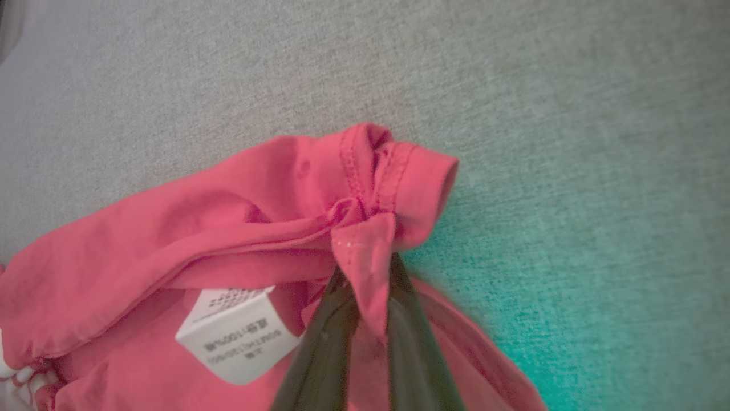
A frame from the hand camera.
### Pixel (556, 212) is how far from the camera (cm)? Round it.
8 cm.

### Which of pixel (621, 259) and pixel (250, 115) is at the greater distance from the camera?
Pixel (250, 115).

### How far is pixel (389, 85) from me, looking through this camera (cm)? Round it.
10 cm.

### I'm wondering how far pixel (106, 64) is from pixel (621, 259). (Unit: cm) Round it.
28 cm.

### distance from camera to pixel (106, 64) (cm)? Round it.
17 cm.

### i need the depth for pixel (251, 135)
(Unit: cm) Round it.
12 cm.

